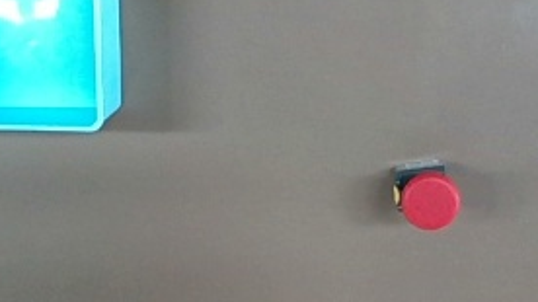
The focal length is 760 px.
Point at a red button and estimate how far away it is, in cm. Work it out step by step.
Position in the image: (431, 195)
Endpoints: (402, 200), (459, 200)
Size in pixels = 459 - 402 = 57 px
Real size ≈ 3.7 cm
Depth = focal length × real size / size in pixels = 760 × 3.7 / 57 = 49.3 cm
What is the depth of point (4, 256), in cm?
58.7
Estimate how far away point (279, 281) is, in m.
0.586
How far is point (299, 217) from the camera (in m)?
0.578
